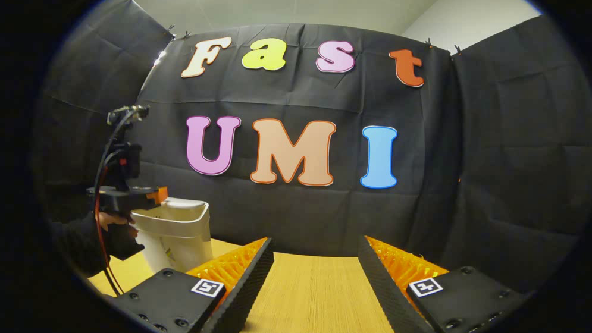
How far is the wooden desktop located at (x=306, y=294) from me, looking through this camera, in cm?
45.7 cm.
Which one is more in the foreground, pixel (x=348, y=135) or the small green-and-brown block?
I can't spot any small green-and-brown block.
